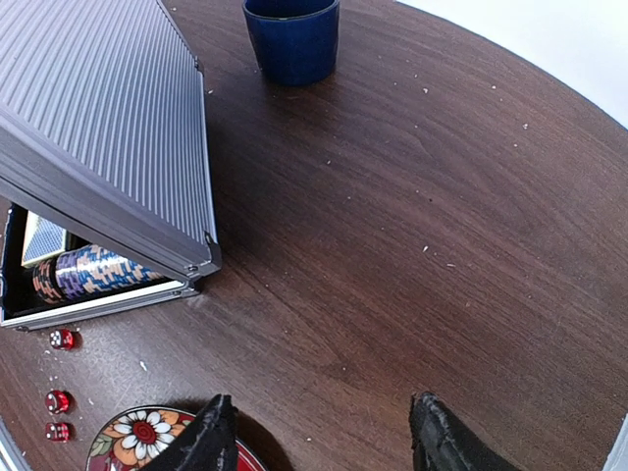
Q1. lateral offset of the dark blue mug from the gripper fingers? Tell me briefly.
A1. Estimate: 25 mm to the left.

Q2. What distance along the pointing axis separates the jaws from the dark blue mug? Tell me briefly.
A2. 233 mm along the approach axis.

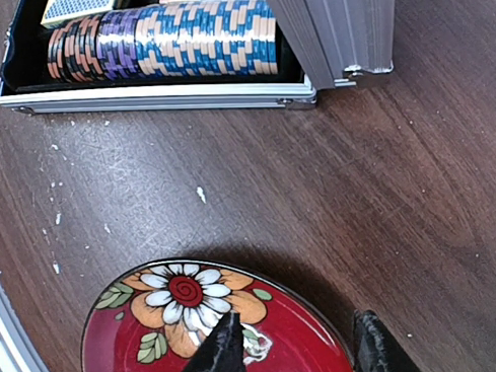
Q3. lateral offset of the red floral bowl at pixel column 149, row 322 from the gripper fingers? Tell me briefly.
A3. Estimate: 80 mm to the left.

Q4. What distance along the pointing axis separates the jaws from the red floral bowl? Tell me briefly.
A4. 43 mm along the approach axis.

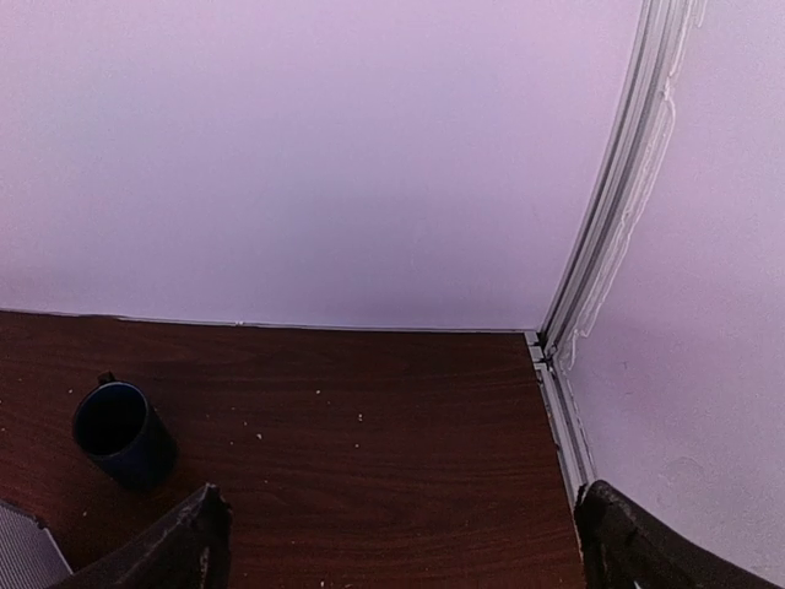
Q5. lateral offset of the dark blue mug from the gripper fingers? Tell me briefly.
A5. Estimate: 304 mm to the left.

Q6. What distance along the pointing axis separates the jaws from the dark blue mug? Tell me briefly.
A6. 210 mm along the approach axis.

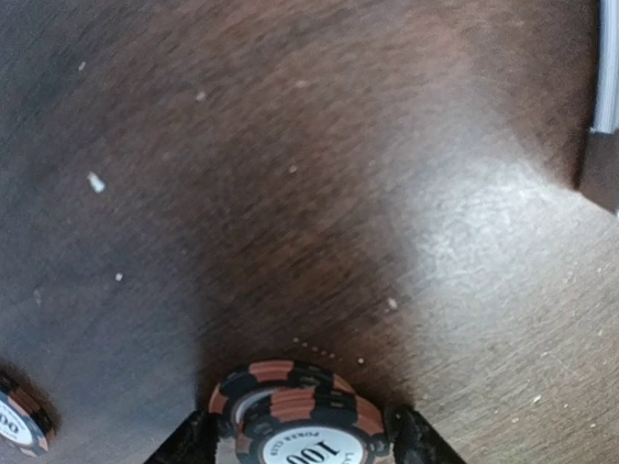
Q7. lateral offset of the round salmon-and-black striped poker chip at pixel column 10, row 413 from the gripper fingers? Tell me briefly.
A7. Estimate: 102 mm to the left.

